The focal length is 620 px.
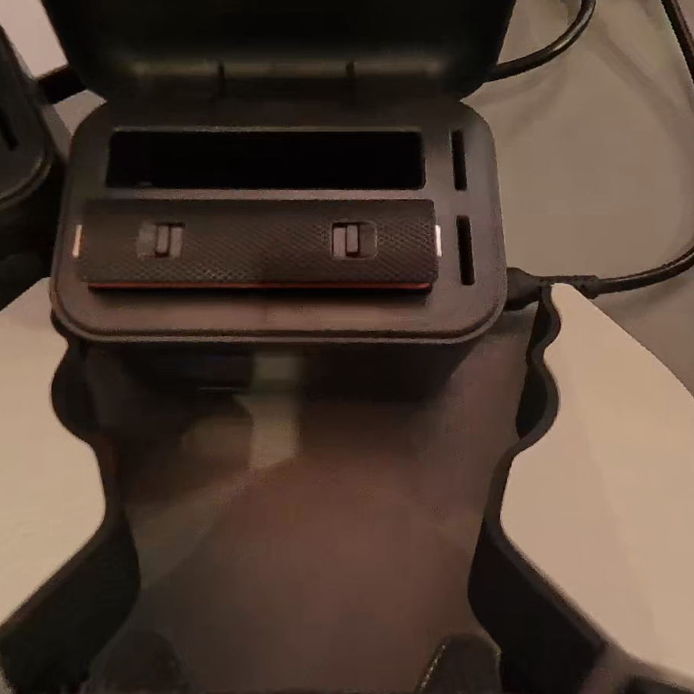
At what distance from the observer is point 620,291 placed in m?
0.157

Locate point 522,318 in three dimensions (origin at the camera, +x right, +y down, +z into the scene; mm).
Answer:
(42, -8, 154)

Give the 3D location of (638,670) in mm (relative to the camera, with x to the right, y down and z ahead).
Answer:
(27, 30, 62)

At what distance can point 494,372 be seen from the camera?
0.150 m

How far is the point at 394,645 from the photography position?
13.3 centimetres

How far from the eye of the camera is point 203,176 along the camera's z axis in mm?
115

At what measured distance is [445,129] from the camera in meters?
0.109

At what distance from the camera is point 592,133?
169 millimetres

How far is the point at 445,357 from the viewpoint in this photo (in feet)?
0.352

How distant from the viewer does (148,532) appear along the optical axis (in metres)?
0.136

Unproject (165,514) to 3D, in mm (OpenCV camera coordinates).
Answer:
(-41, 37, 138)

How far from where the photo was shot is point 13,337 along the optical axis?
0.099 metres
